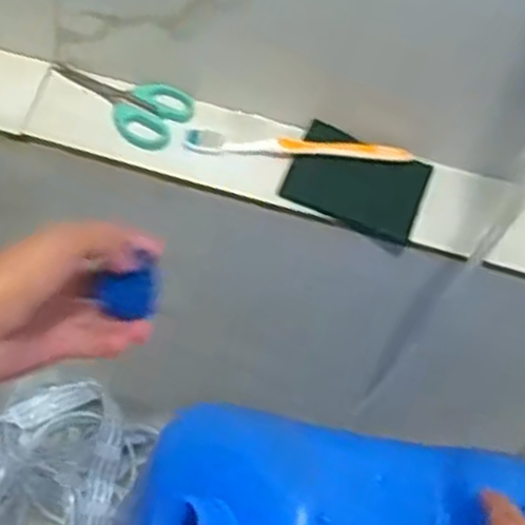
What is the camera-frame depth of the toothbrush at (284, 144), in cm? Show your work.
Edges: (183, 140), (407, 150)
Real size parallel to the image plane ≈ 17.5 cm
Size in the image = √((407 - 183)² + (150 - 140)²) = 224 px
Focal length ≈ 820 px
Distance from the camera = focal length · real size / size in the image = 820 · 17.5 / 224 = 64.1 cm
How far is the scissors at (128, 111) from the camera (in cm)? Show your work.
Edges: (53, 69), (191, 97)
Real size parallel to the image plane ≈ 11.5 cm
Size in the image = √((191 - 53)² + (97 - 69)²) = 141 px
Distance from the camera = focal length · real size / size in the image = 820 · 11.5 / 141 = 66.9 cm
